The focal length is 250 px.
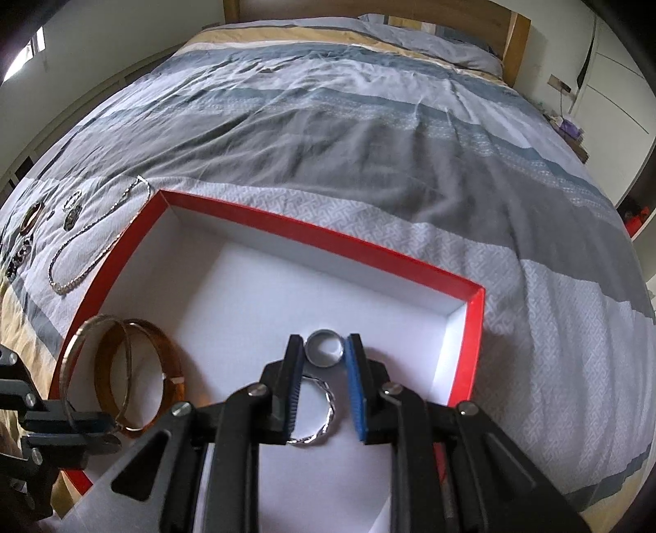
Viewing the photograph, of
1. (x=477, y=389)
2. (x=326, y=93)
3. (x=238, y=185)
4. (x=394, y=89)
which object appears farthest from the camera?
(x=394, y=89)

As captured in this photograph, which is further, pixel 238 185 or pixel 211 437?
pixel 238 185

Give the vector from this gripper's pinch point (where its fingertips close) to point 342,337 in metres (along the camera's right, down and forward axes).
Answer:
(0.009, -0.005, -0.001)

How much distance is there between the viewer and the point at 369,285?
0.137 meters

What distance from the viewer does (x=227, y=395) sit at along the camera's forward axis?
0.373 feet

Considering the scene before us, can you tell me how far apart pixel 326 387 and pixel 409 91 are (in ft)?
1.527

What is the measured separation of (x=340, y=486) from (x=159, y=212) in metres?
0.200

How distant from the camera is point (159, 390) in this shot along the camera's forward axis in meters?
0.110

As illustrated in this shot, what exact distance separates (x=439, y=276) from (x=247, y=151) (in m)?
0.207

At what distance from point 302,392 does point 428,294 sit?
0.081 meters

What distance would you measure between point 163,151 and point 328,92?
0.254 m

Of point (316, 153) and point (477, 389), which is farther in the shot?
point (316, 153)

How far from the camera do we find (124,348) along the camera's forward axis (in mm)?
114

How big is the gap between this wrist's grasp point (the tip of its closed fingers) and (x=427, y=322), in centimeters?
5.7

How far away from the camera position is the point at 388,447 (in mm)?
100

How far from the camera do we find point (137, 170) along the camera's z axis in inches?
8.52

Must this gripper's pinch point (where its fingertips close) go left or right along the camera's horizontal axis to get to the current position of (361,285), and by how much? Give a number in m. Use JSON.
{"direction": "right", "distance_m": 0.019}

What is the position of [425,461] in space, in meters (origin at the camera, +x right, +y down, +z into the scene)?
(0.026, 0.047, 0.047)

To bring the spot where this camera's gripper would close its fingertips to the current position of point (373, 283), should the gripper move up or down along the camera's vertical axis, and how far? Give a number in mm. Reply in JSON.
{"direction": "up", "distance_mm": 32}

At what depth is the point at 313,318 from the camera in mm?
134

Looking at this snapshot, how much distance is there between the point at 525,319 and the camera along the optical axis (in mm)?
128

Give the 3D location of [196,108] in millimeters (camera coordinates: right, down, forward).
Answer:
(-207, -270, 301)

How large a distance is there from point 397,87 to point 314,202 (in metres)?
0.365

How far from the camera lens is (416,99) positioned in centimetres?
31.3

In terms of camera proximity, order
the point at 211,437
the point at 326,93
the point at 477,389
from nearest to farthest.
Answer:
the point at 211,437, the point at 477,389, the point at 326,93

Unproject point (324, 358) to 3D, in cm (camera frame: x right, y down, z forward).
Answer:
(0.0, 4.2, 12.3)
